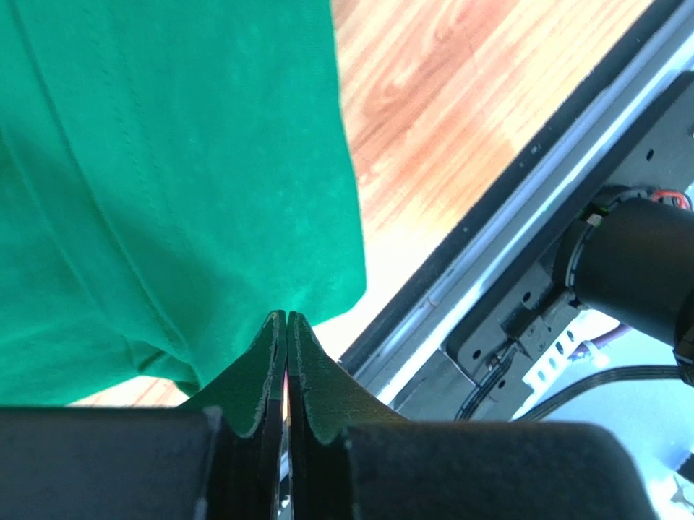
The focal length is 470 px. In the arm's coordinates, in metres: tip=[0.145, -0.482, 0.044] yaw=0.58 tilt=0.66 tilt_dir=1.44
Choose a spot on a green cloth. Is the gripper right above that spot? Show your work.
Green cloth: pixel (88, 186)
Where the gripper would land: (254, 292)
Error right in the image ~ -0.051 m
Error up in the image ~ 0.044 m
Image right, in the arm's axes = (cos(yaw), sin(yaw)) = (cos(0.58), sin(0.58)) = (0.836, 0.548)
Image up, in the arm's axes = (-sin(yaw), cos(yaw)) = (-0.548, 0.836)
Move = error right * image right + error up * image up = -0.051 * (0.836, 0.548) + 0.044 * (-0.548, 0.836) = (-0.067, 0.009) m
New position = tip + move = (0.145, -0.482) + (-0.067, 0.009) = (0.078, -0.473) m
Distance to move = sqrt((-0.067)**2 + 0.009**2) = 0.068 m
Lined up (within 0.02 m)? 0.068 >= 0.02, so no
